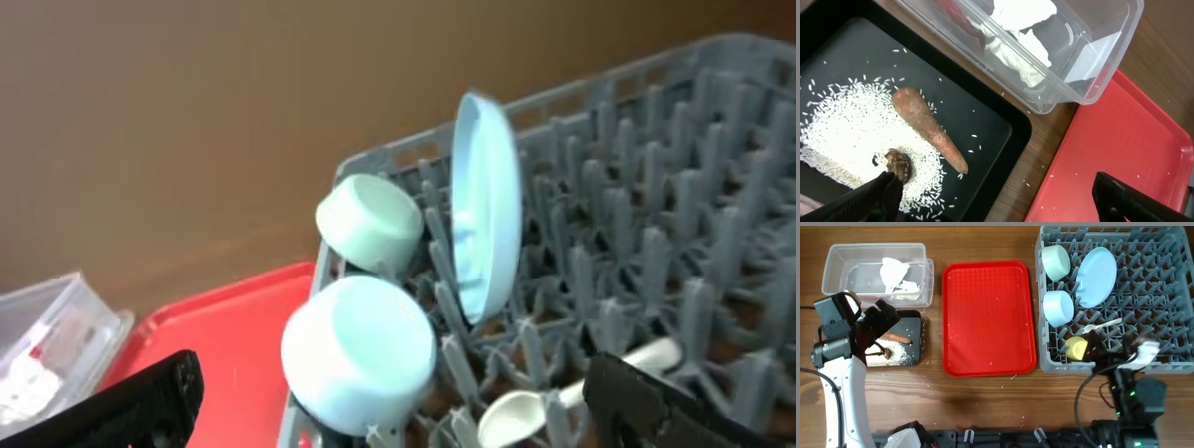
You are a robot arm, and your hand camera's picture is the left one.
What's the camera depth reading for the spoon @ (520, 417)? [meters]
0.263 metres.
What's the camera depth reading for the rack @ (646, 237)? [meters]
0.292 metres.
What's the camera depth reading for pixel (784, 144)? [meters]
0.378 metres.
What's the camera depth reading for pixel (765, 51)? [meters]
0.417 metres.
What's the camera depth reading for pixel (140, 91)? [meters]
0.564 metres.
What's the camera depth reading for pixel (776, 415)? [meters]
0.250 metres.
